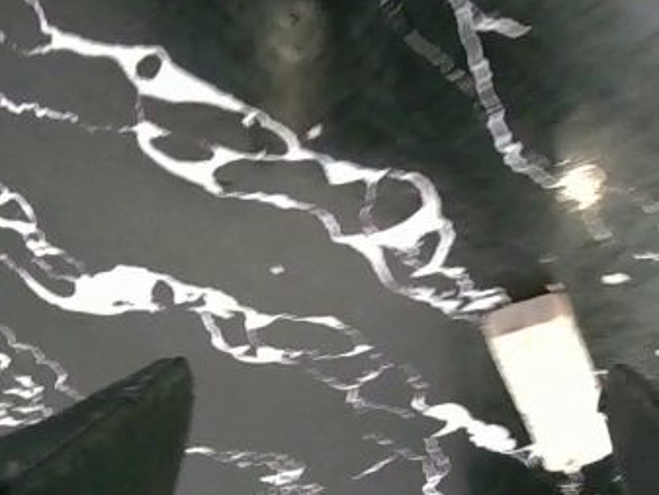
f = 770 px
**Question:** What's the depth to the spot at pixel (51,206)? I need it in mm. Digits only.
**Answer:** 192

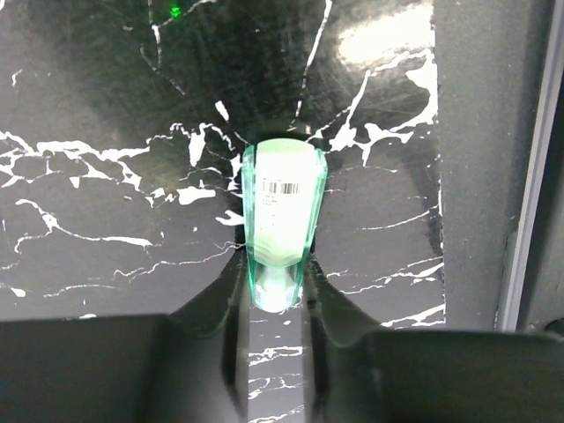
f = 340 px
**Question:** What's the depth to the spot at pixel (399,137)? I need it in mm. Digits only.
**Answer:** 114

